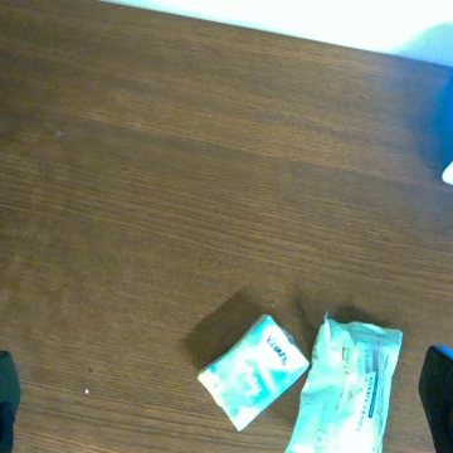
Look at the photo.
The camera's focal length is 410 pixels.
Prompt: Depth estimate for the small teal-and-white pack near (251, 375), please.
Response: 31.6 cm.

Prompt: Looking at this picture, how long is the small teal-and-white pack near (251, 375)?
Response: 7.7 cm.

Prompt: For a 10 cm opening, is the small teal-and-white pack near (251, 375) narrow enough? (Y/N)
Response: Y.

